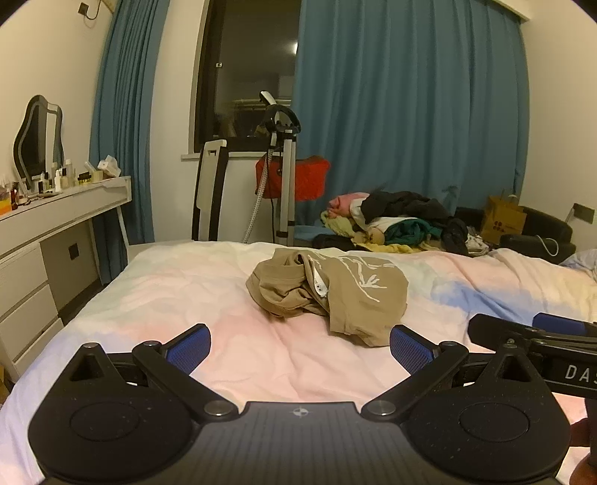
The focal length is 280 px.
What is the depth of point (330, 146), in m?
1.508
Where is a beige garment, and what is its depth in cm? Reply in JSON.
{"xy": [361, 292], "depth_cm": 41.4}
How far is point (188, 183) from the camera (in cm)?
165.4
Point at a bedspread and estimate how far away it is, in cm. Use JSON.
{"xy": [262, 357], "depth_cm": 33.8}
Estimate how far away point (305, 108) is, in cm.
139.5
